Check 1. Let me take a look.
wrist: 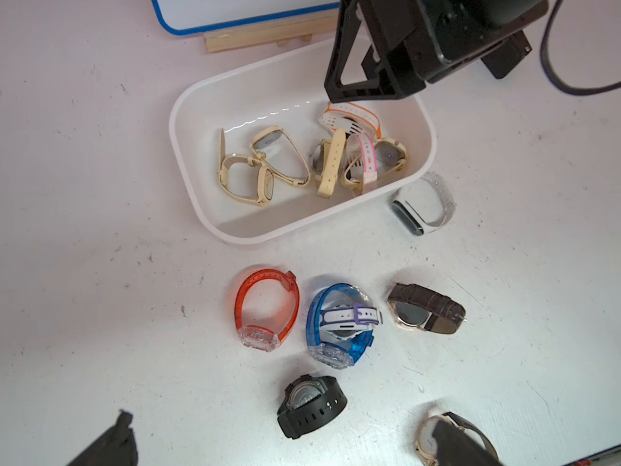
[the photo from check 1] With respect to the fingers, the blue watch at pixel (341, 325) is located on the right.
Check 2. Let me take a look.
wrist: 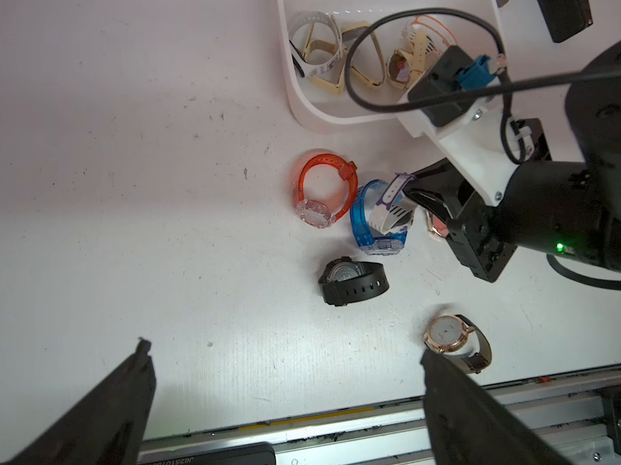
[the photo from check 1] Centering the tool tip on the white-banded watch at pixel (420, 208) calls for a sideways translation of 16 centimetres right.
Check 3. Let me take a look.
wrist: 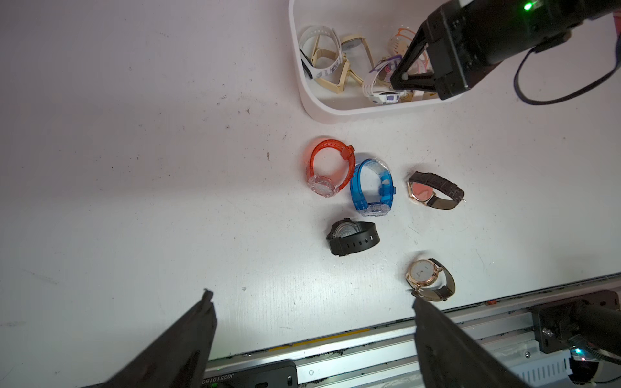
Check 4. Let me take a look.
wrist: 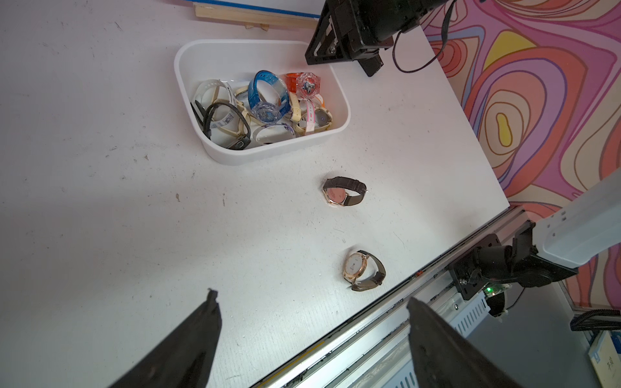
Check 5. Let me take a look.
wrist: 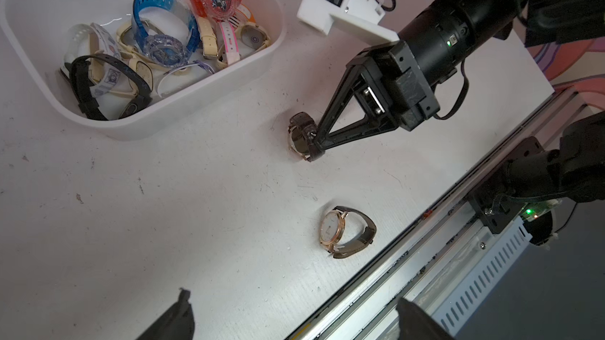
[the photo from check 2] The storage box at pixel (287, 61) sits 27 centimetres from the camera.
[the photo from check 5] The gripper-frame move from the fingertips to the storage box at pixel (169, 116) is 13 centimetres left, 3 centimetres up and 20 centimetres forward.
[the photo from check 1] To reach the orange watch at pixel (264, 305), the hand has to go left.
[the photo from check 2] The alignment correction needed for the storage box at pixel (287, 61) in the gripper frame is 0 centimetres right and 8 centimetres up.
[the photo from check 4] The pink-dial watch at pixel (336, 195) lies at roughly 37 centimetres from the camera.
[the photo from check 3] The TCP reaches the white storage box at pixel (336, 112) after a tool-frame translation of 3 centimetres right, 5 centimetres up and 21 centimetres forward.
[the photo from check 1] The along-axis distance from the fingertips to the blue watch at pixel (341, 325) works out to 18 centimetres.
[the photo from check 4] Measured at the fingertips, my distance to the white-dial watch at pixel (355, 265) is 25 centimetres.
